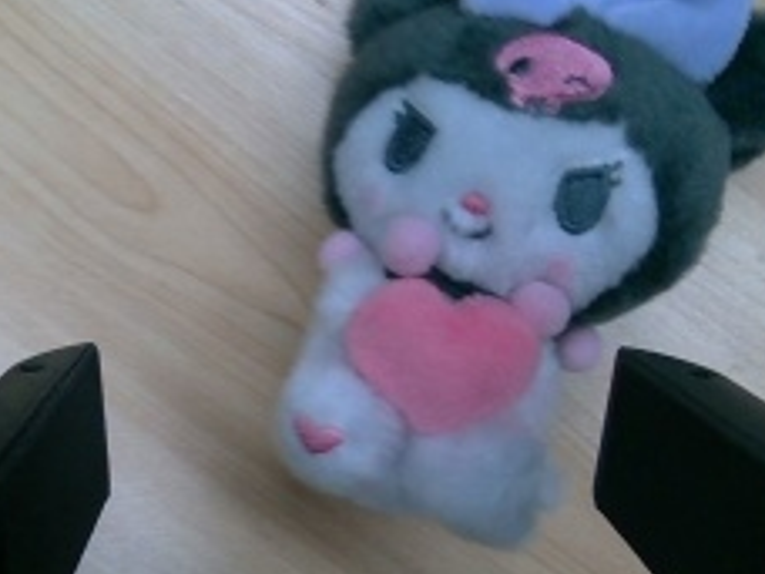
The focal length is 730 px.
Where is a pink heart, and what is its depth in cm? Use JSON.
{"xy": [441, 354], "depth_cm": 11.8}
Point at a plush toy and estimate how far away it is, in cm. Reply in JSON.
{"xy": [555, 105], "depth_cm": 12.2}
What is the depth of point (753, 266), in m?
0.170
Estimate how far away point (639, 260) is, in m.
0.124
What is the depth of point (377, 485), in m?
0.122
